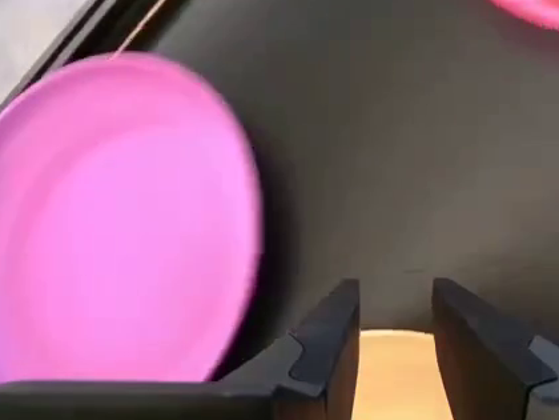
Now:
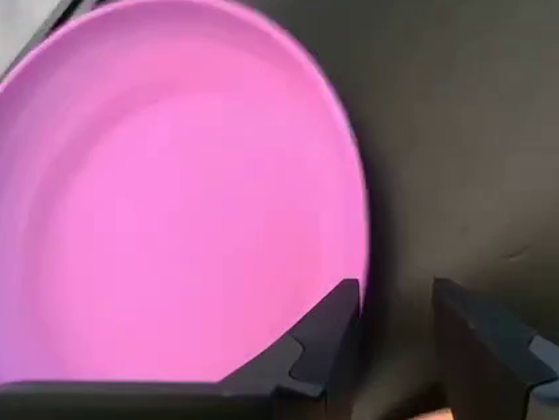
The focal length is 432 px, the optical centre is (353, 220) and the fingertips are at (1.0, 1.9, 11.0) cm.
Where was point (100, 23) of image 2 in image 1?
[65, 83]
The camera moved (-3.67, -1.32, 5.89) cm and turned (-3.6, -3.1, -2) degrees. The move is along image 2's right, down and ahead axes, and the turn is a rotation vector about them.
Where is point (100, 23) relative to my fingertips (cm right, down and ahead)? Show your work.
Match in image 1: (65, 83)
Lens distortion: small
Without the rotation = (65, 83) rotated by (3.6, 3.1, 2) degrees = (97, 48)
Disparity in y = 48 - 23 = 25 px
Pixels from centre = 48 - 220 = -172 px
Depth = (focal length * move down - pixels from centre * move ahead) / disparity = (432 * (-1.32) - (-172) * 5.89) / 25 = (-570.24 - (-1013.08)) / 25 = 442.84 / 25 = 17.7 cm
Right of the camera: about -10.6 cm
Down from the camera: about -8.1 cm
From the fingertips = (right, down, depth) - fingertips = (-10.6, -8.1, 17.7) - (1.0, 1.9, 11.0) = (-11.6, -10.0, 6.7) cm
Would the fingertips close on that exact spot? no
